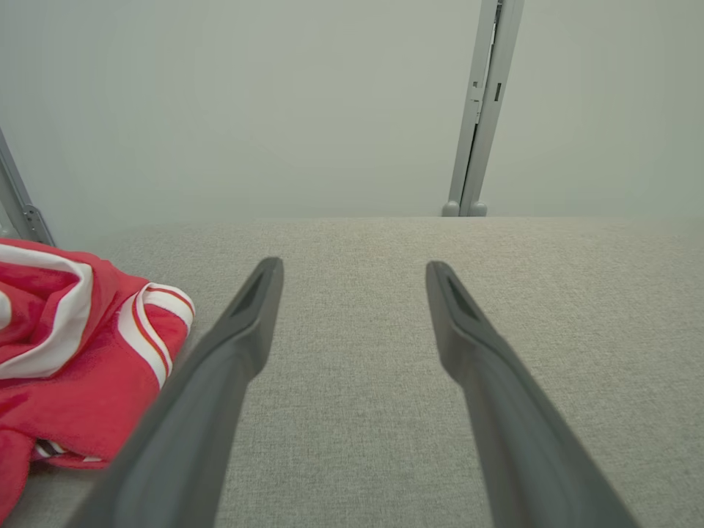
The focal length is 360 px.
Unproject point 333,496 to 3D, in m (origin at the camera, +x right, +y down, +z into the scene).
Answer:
(-0.010, 0.127, 0.196)

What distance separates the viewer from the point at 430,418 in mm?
233

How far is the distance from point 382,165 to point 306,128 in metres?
0.180

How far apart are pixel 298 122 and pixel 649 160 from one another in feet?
2.608

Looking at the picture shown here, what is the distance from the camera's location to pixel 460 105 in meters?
0.724

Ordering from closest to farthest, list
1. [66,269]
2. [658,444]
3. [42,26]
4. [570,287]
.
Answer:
[66,269]
[658,444]
[570,287]
[42,26]

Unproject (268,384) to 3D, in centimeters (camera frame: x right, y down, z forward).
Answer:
(-5.8, 8.4, 24.9)

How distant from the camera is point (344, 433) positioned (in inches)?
8.80

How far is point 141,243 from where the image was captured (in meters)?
0.418

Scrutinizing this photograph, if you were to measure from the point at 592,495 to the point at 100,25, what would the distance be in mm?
868

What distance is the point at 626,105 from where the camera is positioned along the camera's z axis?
2.414 feet

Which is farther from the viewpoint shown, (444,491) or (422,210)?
(422,210)

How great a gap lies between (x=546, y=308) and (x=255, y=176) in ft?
2.098

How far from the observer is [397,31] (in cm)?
64.3

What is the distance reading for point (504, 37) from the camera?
2.163 ft

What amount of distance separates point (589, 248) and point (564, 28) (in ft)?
1.648

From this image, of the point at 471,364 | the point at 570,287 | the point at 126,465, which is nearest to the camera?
the point at 126,465

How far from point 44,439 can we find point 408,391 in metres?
0.213

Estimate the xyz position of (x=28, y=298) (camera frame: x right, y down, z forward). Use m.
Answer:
(-0.169, 0.018, 0.177)

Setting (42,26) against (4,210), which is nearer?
(42,26)

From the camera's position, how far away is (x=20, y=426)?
0.574 feet

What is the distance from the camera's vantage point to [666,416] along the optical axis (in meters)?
0.238

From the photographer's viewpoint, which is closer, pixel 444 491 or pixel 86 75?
pixel 444 491
